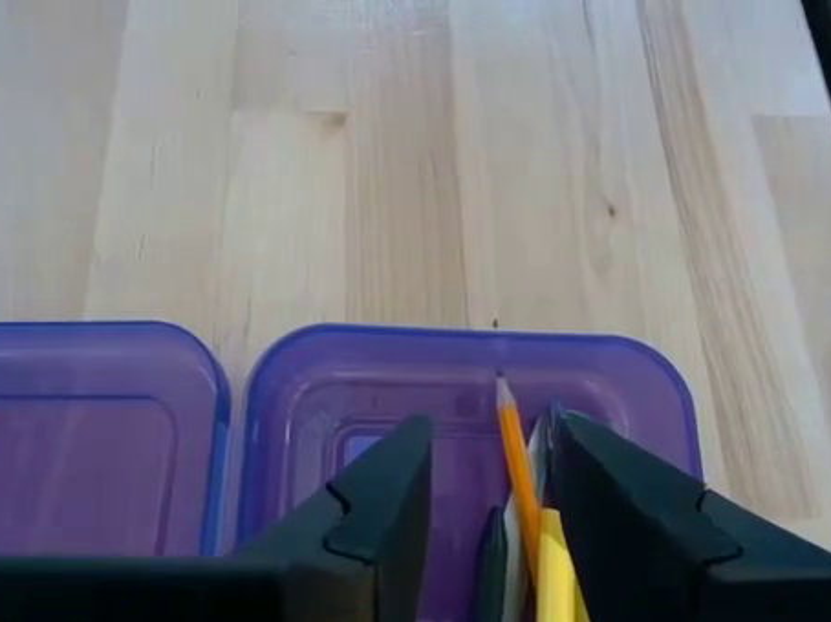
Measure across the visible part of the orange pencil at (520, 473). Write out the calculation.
Real span ≈ 6.2 cm
Endpoints: (500, 377), (538, 556)
Apparent span = √((538 − 500)² + (556 − 377)²) = 183 px
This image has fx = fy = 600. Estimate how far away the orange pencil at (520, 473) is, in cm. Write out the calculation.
Distance = focal length × real span / apparent span = 600 × 6.2 / 183 = 20.3 cm
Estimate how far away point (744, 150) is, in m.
0.27
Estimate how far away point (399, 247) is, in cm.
23.8
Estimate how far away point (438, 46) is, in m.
0.27
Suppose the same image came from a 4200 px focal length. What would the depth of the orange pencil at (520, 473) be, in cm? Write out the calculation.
Distance = focal length × real span / apparent span = 4200 × 6.2 / 183 = 142.3 cm
